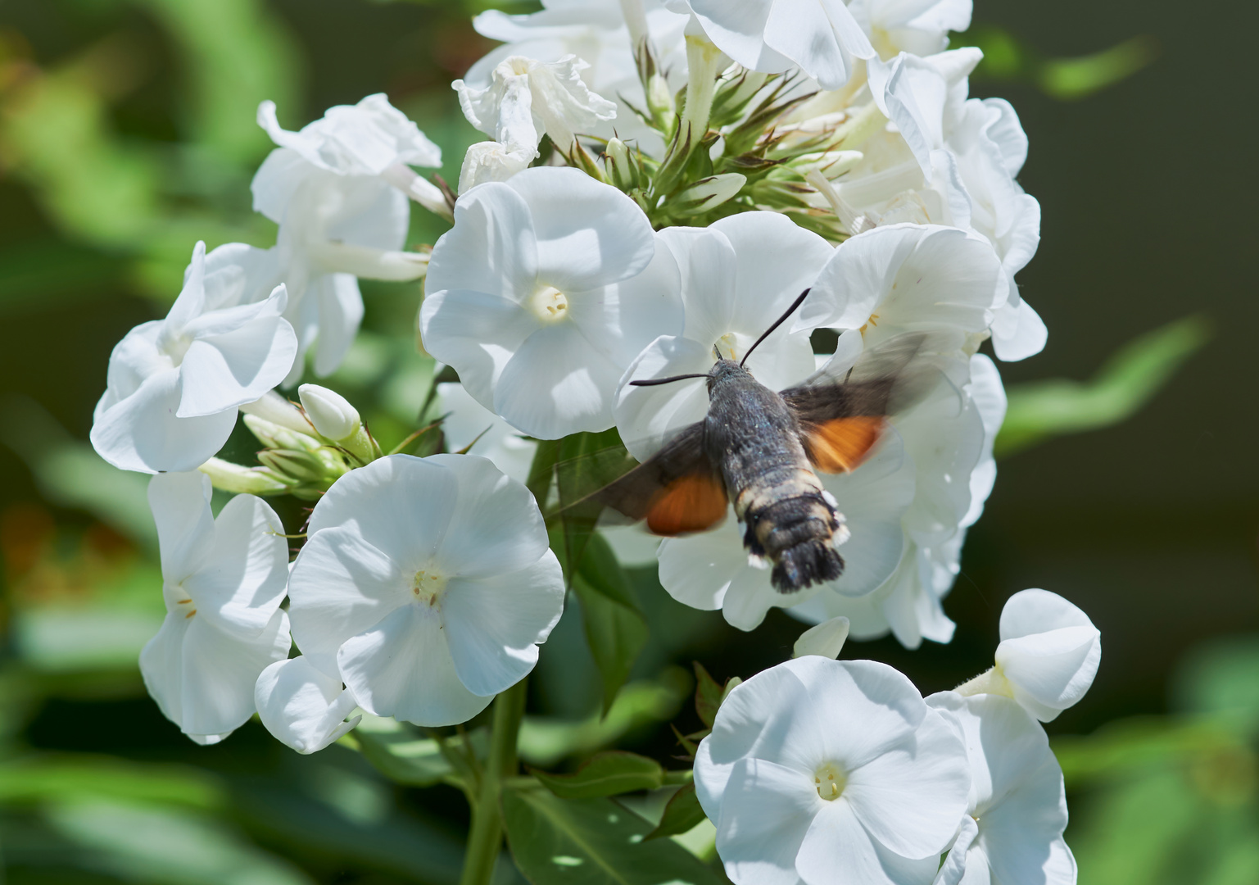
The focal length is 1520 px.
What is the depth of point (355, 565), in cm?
13.7
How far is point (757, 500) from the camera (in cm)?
13.4
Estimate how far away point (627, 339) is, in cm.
14.1
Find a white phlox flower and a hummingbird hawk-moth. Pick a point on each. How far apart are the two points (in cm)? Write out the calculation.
White phlox flower: pixel (930, 513), depth ≈ 15.6 cm
Hummingbird hawk-moth: pixel (773, 456), depth ≈ 13.6 cm
Difference across the image ≈ 1.9 cm
Depth difference = 15.6 − 13.6 = 2.0 cm
Straight-line distance = √(difference across the image² + depth difference²) = √(1.9² + 2.0²) = 2.8 cm
